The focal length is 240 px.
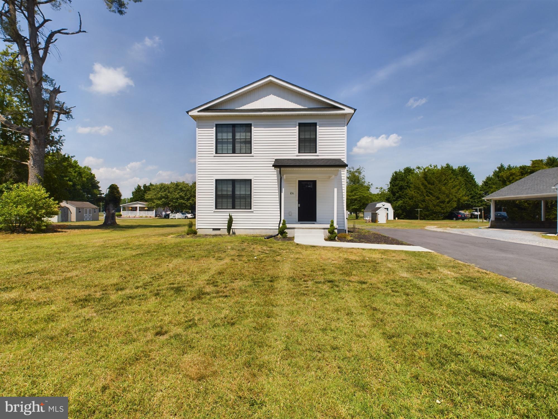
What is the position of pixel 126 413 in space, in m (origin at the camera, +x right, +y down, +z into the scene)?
(-1.34, 1.79, 2.08)

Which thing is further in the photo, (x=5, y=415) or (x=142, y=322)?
(x=142, y=322)

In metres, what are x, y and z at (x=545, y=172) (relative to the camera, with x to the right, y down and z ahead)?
(23.62, -3.28, 21.02)

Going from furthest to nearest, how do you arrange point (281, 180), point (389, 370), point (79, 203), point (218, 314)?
point (79, 203), point (281, 180), point (218, 314), point (389, 370)

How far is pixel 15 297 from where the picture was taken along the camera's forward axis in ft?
14.8

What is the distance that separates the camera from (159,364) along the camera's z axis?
8.92ft

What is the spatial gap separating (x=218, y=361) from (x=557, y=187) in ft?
75.8

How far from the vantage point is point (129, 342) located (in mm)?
3133

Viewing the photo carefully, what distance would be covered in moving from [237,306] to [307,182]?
34.0 ft

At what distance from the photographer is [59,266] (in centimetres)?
661

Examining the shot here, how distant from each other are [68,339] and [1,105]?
28714 millimetres

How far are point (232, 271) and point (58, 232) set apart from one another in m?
16.7

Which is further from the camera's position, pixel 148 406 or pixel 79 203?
pixel 79 203

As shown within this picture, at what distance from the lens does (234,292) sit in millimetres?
4902

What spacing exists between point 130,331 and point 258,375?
2.09 m

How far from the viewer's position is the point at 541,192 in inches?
686

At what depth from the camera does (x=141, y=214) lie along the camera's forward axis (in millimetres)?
63750

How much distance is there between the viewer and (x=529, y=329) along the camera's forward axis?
3.53 meters

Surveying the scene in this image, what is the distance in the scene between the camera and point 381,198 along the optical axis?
52.8 metres

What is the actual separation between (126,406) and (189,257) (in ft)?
19.3

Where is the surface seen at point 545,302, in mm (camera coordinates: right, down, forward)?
(4966, 1723, 4418)

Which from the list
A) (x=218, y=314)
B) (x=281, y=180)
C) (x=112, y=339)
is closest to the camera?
(x=112, y=339)

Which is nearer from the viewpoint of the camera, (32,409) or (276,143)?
(32,409)
